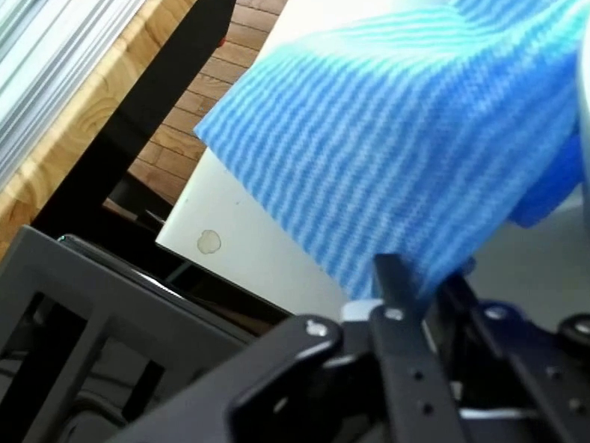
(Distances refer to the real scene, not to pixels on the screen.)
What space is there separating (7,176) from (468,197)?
38.7 cm

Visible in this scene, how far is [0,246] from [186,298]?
280 mm

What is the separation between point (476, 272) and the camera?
22.2 cm

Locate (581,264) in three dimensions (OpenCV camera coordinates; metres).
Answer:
(0.109, 0.016, 0.205)

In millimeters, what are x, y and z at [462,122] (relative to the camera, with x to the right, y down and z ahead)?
(50, -30, 162)

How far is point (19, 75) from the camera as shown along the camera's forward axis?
42.6cm

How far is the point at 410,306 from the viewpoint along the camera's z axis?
12.9cm

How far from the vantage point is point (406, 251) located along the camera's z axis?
166 mm

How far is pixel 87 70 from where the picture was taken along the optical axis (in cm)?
43.3

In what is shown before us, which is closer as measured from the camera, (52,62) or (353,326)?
(353,326)

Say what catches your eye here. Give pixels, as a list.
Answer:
- blue cloth (370, 135)

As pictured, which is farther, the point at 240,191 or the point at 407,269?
the point at 240,191

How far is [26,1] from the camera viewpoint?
44.3cm

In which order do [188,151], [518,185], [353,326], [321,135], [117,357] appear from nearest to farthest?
[353,326] < [518,185] < [321,135] < [117,357] < [188,151]

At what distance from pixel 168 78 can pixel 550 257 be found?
0.381 metres

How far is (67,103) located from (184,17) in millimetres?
120

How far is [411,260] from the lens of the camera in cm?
16.3

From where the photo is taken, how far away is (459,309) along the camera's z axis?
5.11 inches
